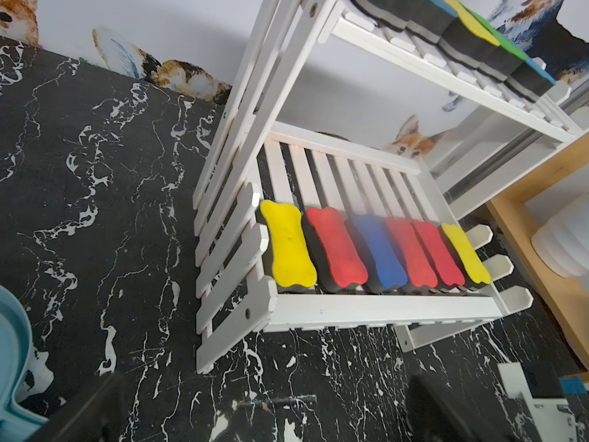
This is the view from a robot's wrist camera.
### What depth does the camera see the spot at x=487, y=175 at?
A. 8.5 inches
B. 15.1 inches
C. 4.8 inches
B

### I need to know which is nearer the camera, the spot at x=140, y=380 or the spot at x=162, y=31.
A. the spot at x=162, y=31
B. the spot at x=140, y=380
B

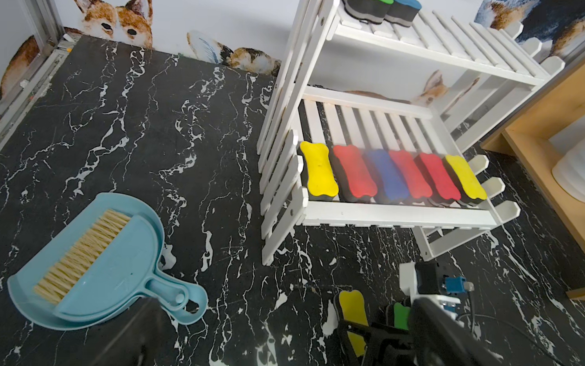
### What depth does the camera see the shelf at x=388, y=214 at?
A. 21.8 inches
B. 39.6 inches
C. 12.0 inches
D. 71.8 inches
C

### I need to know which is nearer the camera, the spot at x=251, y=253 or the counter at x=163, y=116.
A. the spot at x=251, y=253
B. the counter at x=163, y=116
A

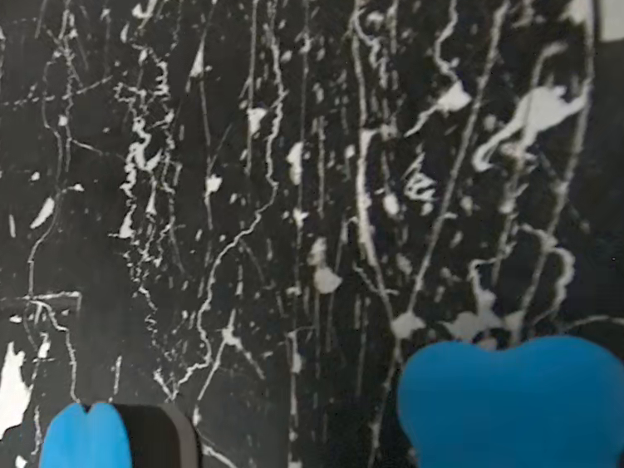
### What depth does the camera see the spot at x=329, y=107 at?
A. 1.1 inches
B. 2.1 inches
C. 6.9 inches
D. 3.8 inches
C

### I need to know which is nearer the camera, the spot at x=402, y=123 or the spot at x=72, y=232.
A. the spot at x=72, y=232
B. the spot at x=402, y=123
B

